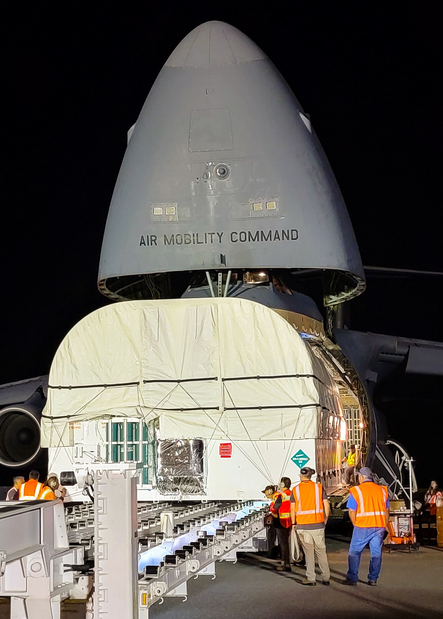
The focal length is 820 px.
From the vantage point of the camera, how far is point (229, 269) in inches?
526

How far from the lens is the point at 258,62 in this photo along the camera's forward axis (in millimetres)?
13875

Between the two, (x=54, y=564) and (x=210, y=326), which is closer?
(x=54, y=564)

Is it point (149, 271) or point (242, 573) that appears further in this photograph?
point (149, 271)

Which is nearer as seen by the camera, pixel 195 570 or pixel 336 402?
pixel 195 570

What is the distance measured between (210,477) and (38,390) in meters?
6.64

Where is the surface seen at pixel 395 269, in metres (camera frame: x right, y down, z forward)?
(3.98, -0.91, 18.81)

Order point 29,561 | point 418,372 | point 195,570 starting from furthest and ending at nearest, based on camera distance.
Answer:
point 418,372 > point 195,570 > point 29,561

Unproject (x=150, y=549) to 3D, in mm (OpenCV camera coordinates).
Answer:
(-596, 2023, 6934)

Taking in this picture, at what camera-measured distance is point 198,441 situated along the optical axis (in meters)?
11.6

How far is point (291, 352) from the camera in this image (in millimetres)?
10844

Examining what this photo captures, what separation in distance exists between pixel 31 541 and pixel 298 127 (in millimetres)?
10538

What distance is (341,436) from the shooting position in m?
13.2

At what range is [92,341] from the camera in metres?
11.4

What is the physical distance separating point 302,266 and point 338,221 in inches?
46.3

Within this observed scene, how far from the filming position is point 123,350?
1121 centimetres

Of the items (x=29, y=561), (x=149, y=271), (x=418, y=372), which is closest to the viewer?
(x=29, y=561)

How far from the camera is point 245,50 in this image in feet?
45.5

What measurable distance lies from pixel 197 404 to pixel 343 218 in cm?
487

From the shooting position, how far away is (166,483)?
441 inches

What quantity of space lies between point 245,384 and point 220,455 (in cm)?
104

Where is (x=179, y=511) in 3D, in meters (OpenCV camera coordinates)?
(-0.49, 2.39, 9.71)

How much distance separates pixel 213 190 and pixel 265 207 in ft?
2.89
